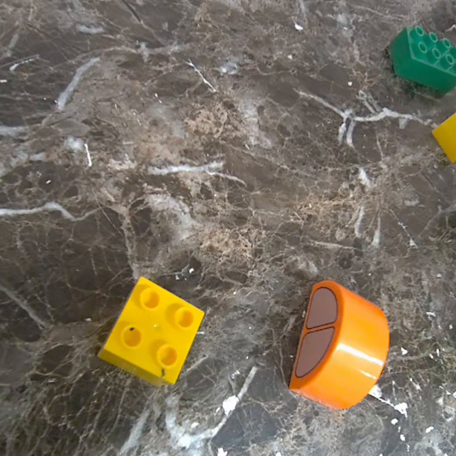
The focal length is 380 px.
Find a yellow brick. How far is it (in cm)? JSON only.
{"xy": [148, 344], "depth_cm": 15.2}
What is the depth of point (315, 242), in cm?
24.7
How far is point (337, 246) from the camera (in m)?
0.254
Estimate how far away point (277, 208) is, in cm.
24.2
